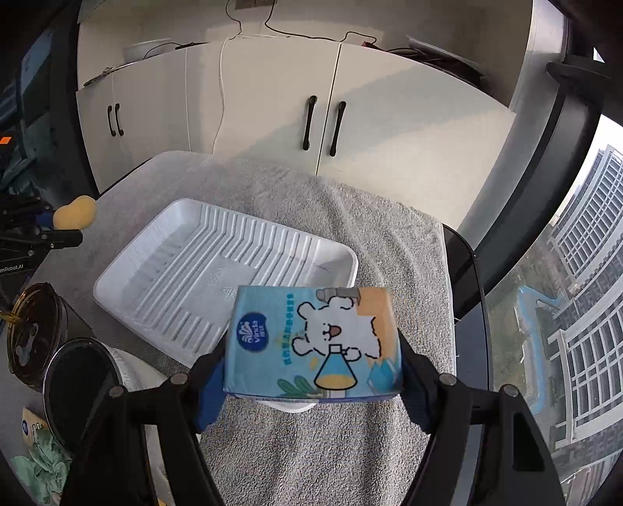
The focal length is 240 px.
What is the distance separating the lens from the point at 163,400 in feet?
0.199

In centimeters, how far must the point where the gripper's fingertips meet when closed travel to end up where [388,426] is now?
13.4

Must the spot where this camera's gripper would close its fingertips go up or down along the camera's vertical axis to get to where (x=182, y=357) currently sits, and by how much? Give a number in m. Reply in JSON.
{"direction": "down", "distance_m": 0.038}

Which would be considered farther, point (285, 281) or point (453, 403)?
point (285, 281)

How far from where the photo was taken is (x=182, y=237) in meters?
0.297

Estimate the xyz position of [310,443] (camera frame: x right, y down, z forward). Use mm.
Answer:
(-2, 150, 168)

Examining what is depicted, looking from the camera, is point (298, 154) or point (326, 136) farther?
point (298, 154)

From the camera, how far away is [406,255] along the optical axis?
330mm

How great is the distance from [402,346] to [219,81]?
62.1cm

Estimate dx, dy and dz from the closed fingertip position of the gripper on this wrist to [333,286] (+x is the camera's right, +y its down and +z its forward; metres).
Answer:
(0.023, -0.018, 0.145)

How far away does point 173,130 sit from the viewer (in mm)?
517

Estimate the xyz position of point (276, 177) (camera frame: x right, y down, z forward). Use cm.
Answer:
(-6.9, -17.8, 43.0)

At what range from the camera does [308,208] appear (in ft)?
1.235

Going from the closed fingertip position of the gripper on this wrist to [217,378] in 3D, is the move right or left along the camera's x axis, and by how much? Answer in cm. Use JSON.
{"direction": "left", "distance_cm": 3.8}

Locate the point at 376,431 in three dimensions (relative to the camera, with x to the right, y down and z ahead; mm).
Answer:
(58, 146, 176)

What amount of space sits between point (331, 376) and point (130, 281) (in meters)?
0.282

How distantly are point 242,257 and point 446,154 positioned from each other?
45.0cm

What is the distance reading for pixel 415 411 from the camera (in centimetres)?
7.3

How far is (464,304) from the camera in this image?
30.3 centimetres

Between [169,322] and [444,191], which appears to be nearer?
[169,322]

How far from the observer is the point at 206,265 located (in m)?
0.274

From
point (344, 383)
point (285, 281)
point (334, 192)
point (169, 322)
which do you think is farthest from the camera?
point (334, 192)

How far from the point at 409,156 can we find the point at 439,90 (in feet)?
0.546

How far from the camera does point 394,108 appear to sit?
1.219ft

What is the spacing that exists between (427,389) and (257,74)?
1.905 feet

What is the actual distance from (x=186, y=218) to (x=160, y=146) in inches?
19.76

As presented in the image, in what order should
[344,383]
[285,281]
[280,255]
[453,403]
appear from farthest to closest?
[280,255] > [285,281] > [344,383] > [453,403]
